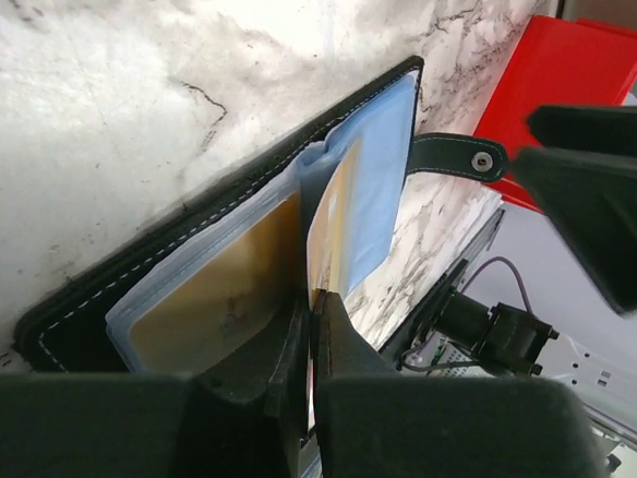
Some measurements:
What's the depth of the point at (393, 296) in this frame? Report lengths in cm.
Estimated at 34.0cm.

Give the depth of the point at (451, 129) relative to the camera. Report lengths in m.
It's about 0.256m away.

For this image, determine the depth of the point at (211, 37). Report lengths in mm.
Roughly 85mm.

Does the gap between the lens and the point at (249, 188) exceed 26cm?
nope

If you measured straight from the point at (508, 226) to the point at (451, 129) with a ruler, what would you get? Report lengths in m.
approx 0.611m

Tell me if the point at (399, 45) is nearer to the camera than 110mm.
nope

